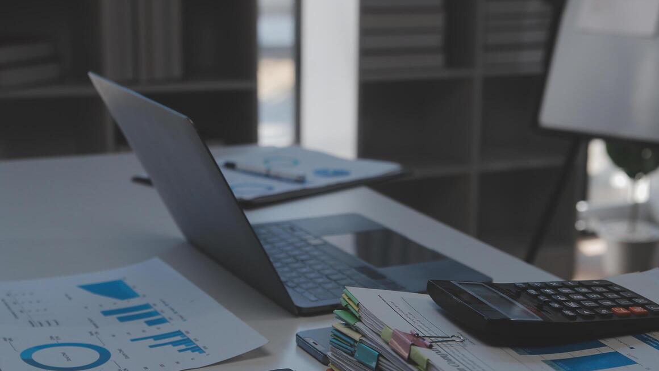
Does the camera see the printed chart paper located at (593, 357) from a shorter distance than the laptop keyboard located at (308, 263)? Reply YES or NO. YES
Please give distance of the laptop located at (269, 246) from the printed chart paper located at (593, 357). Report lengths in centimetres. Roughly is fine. 42 centimetres
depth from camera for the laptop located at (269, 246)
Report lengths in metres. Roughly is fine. 1.21 metres
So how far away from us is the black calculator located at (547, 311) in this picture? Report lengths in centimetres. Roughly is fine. 89 centimetres
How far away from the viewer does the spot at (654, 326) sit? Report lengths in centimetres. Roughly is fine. 91 centimetres
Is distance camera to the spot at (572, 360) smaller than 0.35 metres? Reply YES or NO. NO
